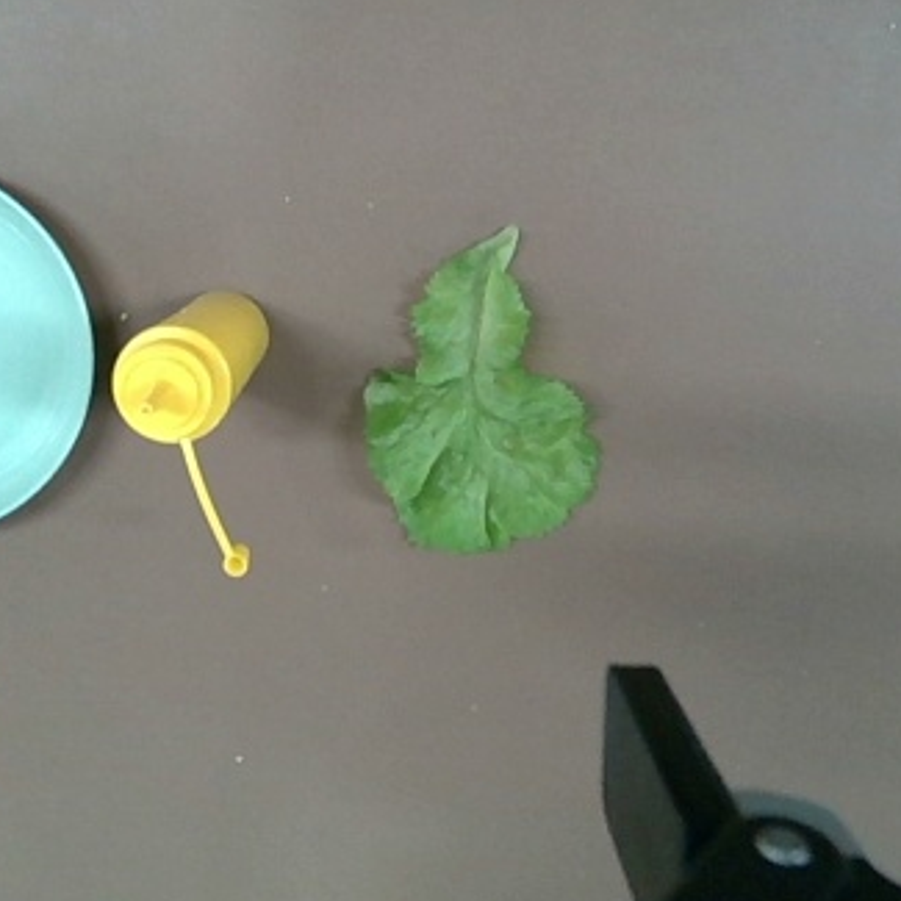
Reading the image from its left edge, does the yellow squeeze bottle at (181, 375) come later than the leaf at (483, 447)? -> no
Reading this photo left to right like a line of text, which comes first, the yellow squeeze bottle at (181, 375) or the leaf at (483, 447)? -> the yellow squeeze bottle
